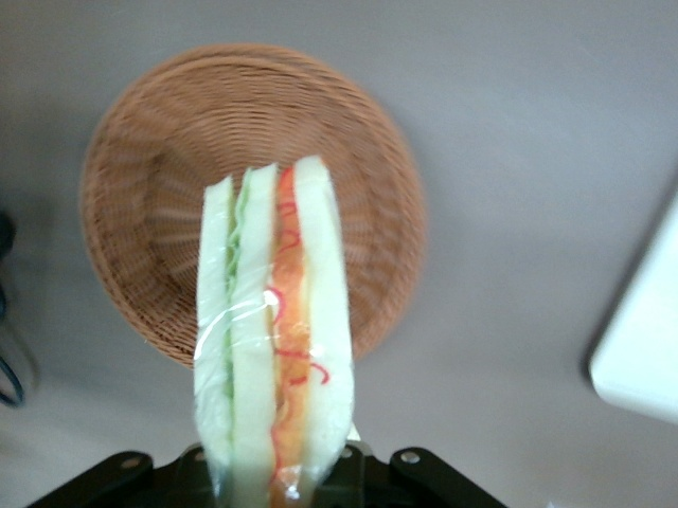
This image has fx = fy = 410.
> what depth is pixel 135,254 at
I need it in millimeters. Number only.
385
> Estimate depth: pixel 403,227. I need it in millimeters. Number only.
346
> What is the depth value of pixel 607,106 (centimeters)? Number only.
35.4
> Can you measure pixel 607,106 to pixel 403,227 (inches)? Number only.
8.2
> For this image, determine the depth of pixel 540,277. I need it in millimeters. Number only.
402
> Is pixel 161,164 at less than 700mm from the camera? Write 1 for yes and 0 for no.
1
